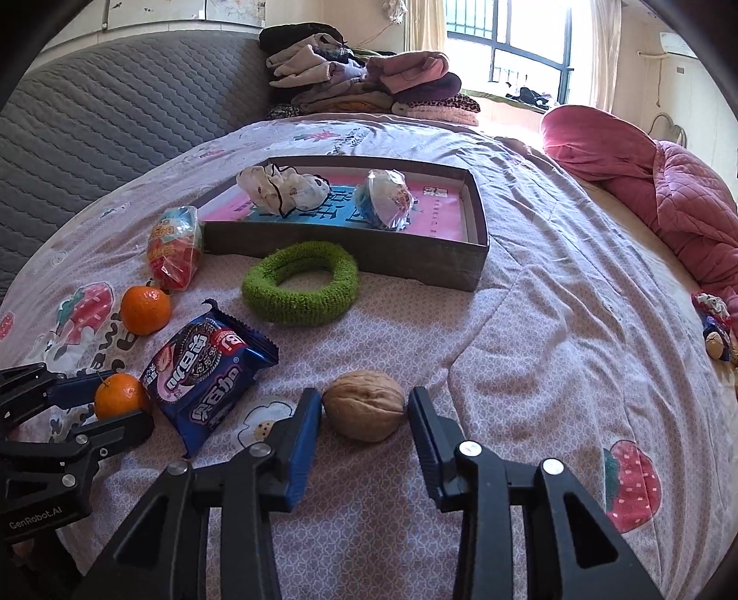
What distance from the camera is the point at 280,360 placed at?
0.147 m

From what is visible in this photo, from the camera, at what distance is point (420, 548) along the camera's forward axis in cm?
8.5

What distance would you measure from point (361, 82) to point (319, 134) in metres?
0.785

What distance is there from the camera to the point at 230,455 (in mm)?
111

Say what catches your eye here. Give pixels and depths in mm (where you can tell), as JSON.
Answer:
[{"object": "walnut", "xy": [365, 406], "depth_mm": 108}, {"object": "small toy", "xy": [715, 323]}]

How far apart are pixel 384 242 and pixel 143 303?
173 mm

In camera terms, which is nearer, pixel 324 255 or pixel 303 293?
pixel 303 293

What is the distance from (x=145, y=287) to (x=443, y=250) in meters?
0.212

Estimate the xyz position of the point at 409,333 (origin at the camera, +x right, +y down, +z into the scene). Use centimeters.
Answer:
(2.5, 0.6, 16.2)

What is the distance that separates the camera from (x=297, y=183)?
0.232 meters

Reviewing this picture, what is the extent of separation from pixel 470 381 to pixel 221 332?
0.428ft

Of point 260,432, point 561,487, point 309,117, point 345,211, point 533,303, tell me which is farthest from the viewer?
point 309,117

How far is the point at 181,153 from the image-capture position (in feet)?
2.263

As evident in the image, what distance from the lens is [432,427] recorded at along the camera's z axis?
0.088 meters

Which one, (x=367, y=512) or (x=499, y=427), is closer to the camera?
(x=367, y=512)

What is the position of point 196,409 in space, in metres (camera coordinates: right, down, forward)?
(-0.077, 0.039, 0.108)

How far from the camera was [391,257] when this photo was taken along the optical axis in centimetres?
19.5

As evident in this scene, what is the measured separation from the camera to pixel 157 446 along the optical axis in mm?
109
